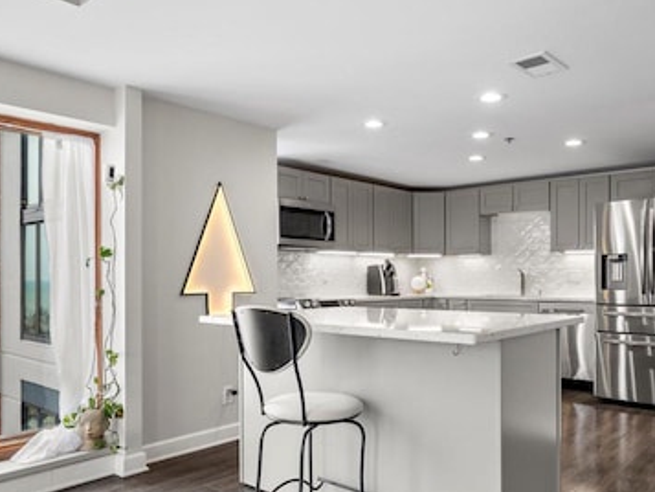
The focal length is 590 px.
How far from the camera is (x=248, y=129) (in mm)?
4583

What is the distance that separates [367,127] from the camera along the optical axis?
4664 millimetres

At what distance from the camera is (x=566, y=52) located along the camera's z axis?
302cm

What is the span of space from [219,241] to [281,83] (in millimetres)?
1262

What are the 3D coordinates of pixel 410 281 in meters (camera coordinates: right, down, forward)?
(1.14, 0.50, 7.92)

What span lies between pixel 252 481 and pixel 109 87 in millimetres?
2540

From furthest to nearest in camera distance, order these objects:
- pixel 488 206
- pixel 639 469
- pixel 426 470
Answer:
pixel 488 206
pixel 639 469
pixel 426 470

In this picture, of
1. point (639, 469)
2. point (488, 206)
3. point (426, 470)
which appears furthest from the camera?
point (488, 206)

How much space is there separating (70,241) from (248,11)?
1.89 meters

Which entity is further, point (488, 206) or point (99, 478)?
point (488, 206)

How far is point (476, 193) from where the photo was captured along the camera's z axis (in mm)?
7228

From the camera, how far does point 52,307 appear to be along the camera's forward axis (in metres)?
3.65

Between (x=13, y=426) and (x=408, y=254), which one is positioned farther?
(x=408, y=254)

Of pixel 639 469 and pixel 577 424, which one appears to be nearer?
pixel 639 469

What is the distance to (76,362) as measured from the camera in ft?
12.1

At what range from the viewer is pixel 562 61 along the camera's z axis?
3.15 meters

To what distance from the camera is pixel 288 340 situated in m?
2.26

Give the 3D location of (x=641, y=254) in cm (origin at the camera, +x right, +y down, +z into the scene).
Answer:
(279, 8, 503)

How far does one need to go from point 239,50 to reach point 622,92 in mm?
2374

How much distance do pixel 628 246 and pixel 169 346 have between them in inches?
157

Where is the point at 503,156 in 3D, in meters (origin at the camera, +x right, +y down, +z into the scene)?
(1.72, -0.85, 5.65)

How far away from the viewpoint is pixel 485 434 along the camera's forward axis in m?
2.27

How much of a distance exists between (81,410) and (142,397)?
35 centimetres
